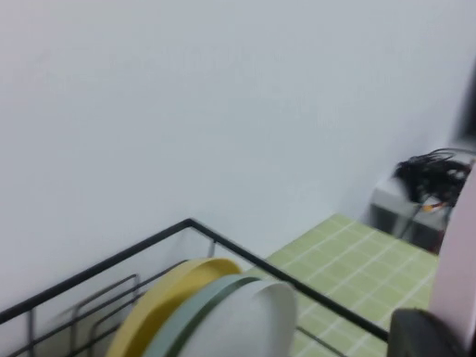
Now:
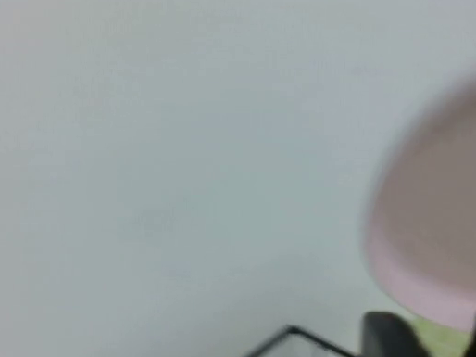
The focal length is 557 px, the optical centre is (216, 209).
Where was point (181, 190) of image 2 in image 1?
[44, 29]
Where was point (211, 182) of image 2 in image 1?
[84, 27]
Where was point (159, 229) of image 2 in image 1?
[12, 75]
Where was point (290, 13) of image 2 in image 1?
out of view
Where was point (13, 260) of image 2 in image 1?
out of view
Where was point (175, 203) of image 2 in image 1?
[35, 45]
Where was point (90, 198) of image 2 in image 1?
out of view
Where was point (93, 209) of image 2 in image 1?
out of view
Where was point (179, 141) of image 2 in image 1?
out of view
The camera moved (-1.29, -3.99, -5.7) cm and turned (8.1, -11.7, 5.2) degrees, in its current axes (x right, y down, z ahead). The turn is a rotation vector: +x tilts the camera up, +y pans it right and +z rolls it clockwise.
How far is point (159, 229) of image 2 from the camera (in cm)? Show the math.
Match in image 1: (12, 75)
Lens distortion: small
Corrected for the turn = (12, 75) rotated by (-8.1, 11.7, -5.2) degrees = (130, 174)
Shift in y = 174 - 229 = -55 px
Pixels from centre = 174 - 209 = -35 px
Depth = (focal length · move down - pixels from centre · move ahead) / shift = (557 · (-3.99) - (-35) · (-5.7)) / (-55) = (-2222.43 - 199.5) / (-55) = -2421.93 / (-55) = 44.0 cm
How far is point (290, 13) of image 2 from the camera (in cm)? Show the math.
Match in image 1: out of view, so can't triangulate
Depth by eye ≈ 45.3 cm
